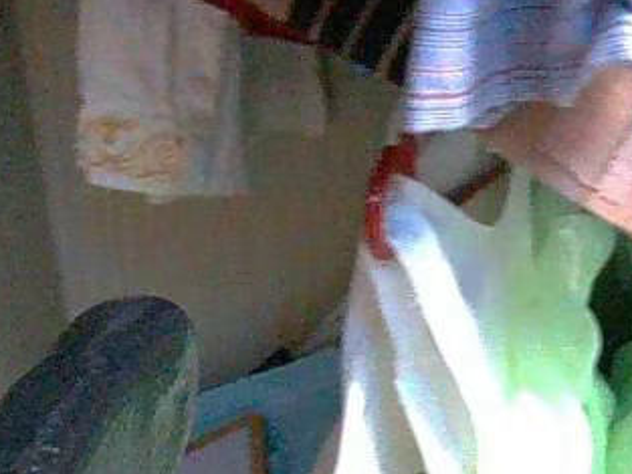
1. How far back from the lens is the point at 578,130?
234 mm
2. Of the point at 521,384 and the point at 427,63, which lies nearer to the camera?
the point at 427,63
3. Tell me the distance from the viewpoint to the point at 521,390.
304 mm
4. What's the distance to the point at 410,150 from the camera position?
271 mm
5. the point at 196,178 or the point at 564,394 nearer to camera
the point at 564,394
